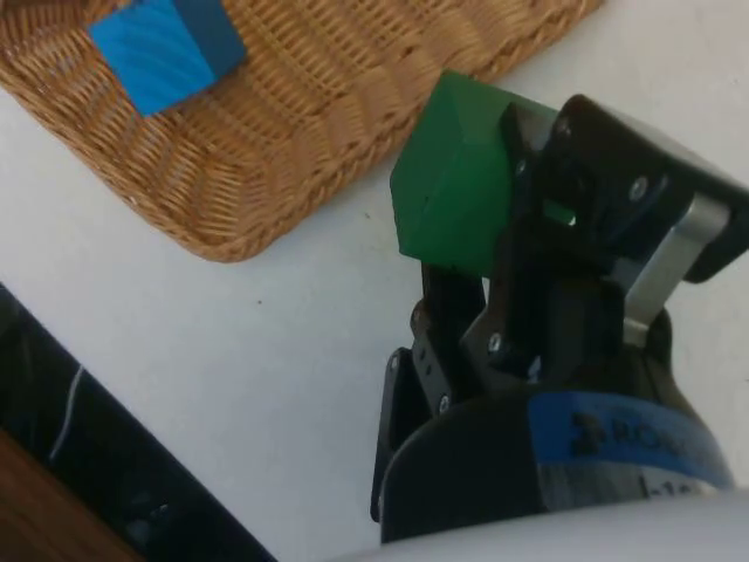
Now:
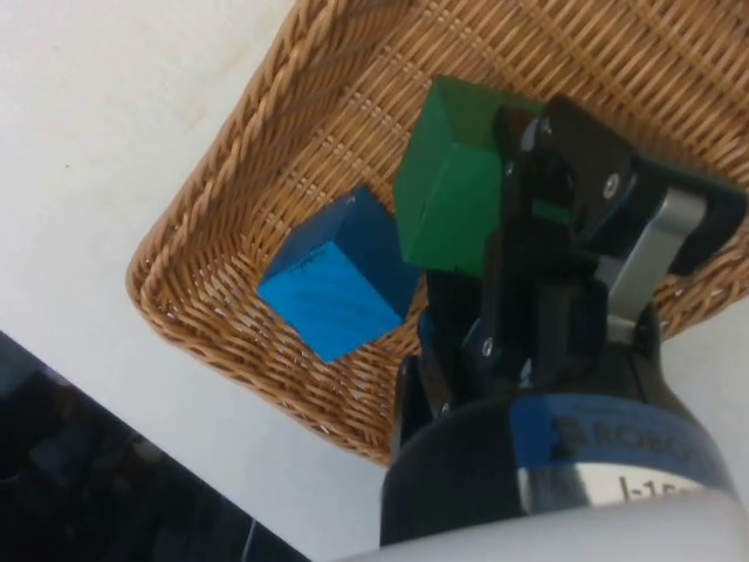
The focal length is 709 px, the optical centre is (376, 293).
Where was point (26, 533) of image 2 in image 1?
out of view
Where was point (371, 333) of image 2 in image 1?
[187, 87]
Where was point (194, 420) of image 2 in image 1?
[12, 224]
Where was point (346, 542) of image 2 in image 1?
[148, 374]
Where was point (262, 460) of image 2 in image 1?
[75, 275]
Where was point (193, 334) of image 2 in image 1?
[23, 79]
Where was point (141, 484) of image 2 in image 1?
out of view
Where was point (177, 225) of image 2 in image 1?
out of view
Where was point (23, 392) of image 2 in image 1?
out of view
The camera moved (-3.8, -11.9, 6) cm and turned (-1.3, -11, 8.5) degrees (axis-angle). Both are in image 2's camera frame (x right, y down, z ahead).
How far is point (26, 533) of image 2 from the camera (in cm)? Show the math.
Same point in image 1: out of view, so can't triangulate
Estimated depth ≈ 189.6 cm
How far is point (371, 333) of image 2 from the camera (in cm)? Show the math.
Same point in image 1: (187, 87)
Lens distortion: small
Without the rotation = (187, 87) rotated by (1.3, 11, -8.5) degrees = (298, 97)
Shift in y = 97 - 333 = -236 px
Pixels from centre = 97 - 293 = -196 px
Depth = (focal length * move down - pixels from centre * move ahead) / shift = (709 * (-11.9) - (-196) * 6) / (-236) = (-8437.1 - (-1176)) / (-236) = -7261.1 / (-236) = 30.8 cm
